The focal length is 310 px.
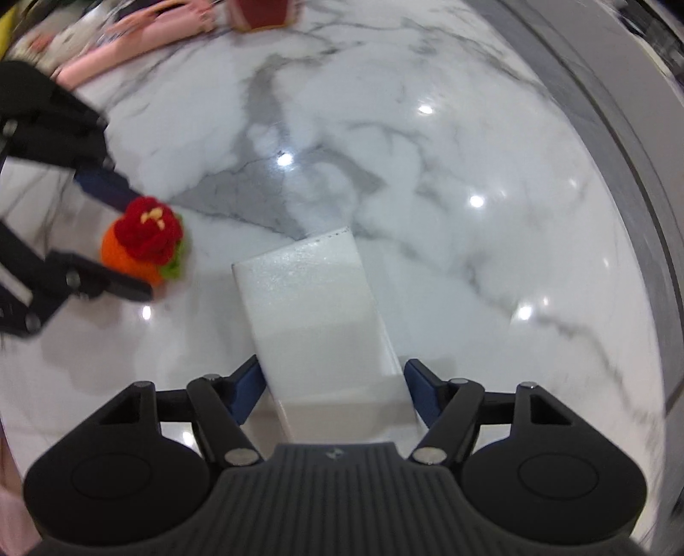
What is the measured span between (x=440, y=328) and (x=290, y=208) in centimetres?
9.7

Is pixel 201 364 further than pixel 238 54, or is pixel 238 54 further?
pixel 238 54

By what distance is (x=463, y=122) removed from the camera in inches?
6.82

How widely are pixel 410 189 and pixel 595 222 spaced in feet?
0.467

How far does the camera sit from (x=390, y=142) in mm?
167

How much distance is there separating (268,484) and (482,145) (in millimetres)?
203

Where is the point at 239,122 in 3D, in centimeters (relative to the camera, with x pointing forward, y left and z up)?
(16.7, 5.8, 10.0)

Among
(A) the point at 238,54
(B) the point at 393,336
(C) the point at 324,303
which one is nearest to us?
(C) the point at 324,303

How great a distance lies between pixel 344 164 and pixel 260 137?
52mm

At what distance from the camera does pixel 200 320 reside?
0.480 feet

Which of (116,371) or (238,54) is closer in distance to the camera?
(116,371)

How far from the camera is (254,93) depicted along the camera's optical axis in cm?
17.2

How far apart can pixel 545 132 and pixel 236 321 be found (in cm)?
24.4

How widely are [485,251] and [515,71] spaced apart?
7.09 inches

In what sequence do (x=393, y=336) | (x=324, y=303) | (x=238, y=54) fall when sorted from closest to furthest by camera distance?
(x=324, y=303), (x=393, y=336), (x=238, y=54)

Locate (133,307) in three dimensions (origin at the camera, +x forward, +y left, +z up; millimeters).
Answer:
(146, 109, -10)

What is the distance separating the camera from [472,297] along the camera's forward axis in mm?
153

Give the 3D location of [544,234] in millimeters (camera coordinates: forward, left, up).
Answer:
(161, -126, 33)

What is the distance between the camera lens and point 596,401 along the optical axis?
0.143 m

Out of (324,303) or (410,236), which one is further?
(410,236)

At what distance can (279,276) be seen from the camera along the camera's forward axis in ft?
0.397

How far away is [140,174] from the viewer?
0.523 ft

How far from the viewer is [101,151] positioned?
125mm
